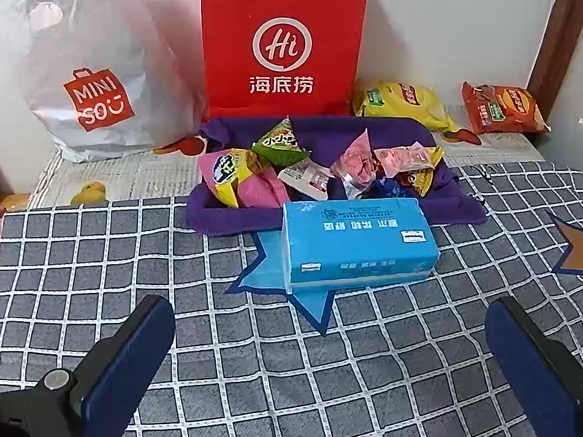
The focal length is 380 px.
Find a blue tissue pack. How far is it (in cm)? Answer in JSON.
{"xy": [358, 239], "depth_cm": 37.6}
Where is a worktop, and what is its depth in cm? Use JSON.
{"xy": [336, 379], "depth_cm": 31.5}
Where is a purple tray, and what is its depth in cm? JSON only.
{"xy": [226, 220], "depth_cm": 41.6}
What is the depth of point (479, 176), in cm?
56.4
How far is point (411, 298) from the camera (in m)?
0.39
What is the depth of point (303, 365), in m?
0.33
